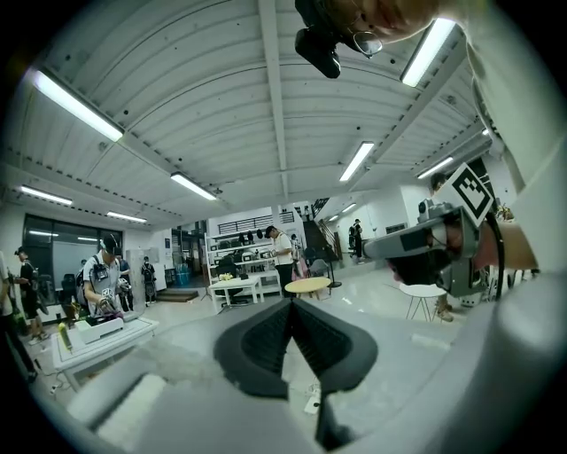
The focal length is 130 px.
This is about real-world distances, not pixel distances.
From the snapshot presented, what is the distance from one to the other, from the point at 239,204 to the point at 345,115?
345.1 centimetres

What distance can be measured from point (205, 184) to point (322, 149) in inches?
101.05

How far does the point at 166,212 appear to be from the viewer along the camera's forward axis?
342.3 centimetres

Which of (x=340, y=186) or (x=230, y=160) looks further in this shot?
(x=340, y=186)

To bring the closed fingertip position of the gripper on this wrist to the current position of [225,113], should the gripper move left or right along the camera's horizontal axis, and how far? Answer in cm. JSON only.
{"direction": "left", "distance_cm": 73.5}

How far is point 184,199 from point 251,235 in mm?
2022

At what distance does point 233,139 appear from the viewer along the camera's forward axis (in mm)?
1668

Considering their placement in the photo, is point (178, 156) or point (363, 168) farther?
point (363, 168)

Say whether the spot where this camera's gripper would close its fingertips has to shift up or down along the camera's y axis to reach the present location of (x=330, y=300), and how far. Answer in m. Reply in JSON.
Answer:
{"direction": "down", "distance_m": 1.373}

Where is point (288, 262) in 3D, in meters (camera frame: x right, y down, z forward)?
(0.038, 0.644, 2.498)

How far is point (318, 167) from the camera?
258.2 centimetres

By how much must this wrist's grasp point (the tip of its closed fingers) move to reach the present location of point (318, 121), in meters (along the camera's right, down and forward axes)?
(0.437, -1.557, 1.426)

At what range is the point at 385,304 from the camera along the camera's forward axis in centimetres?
168.1

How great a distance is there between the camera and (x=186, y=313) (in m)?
2.380

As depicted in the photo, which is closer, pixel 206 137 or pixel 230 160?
pixel 206 137

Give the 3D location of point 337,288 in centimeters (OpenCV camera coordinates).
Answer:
(123.0, 142.2, 292.8)

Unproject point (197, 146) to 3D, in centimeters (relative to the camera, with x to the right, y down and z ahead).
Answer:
(-133.6, -123.6, 159.9)

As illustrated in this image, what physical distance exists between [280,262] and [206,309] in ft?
7.147

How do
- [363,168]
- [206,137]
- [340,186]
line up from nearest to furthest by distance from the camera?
[206,137], [363,168], [340,186]

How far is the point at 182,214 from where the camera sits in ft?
12.492

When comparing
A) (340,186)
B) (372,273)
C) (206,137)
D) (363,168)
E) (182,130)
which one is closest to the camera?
(182,130)

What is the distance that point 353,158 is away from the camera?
1.882 m

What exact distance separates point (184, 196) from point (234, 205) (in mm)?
1453

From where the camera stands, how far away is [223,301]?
2.991 meters

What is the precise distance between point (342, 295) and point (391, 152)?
10.523ft

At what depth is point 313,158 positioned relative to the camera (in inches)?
94.60

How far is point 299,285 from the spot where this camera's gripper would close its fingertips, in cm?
164.6
